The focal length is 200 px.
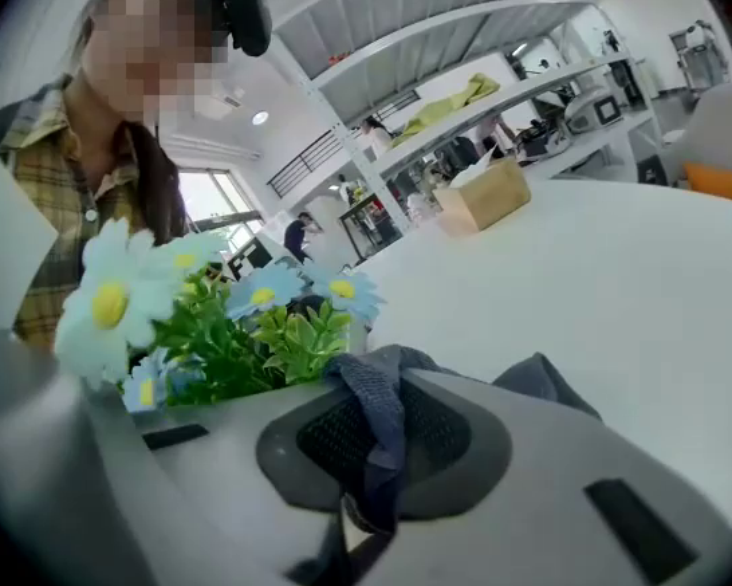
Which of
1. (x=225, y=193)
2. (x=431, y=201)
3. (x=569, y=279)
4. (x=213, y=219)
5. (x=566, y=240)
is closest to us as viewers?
(x=569, y=279)

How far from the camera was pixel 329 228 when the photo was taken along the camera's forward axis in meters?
2.754

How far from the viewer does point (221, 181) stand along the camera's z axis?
5.057m

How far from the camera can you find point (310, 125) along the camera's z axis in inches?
210.36

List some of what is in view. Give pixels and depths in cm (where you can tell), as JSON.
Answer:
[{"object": "dark blue-grey cloth", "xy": [380, 423]}, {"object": "cardboard box", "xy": [485, 195], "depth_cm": 26.6}]

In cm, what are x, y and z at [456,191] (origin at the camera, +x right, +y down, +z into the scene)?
(14.4, -16.3, 28.0)

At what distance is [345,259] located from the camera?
9.228 feet

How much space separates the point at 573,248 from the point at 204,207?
6.320 m

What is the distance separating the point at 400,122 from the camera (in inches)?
213.06

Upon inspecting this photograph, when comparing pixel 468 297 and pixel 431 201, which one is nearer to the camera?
pixel 468 297

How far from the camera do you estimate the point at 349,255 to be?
9.166ft

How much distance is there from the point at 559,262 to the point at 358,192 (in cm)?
259.8

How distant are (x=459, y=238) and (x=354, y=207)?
204.3 cm

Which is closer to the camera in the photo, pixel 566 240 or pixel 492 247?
pixel 566 240

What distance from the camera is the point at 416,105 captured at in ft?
16.810

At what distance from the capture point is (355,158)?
2.180 ft

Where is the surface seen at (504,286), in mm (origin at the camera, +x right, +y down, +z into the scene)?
(139, -4, 177)

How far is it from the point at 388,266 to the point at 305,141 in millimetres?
7527
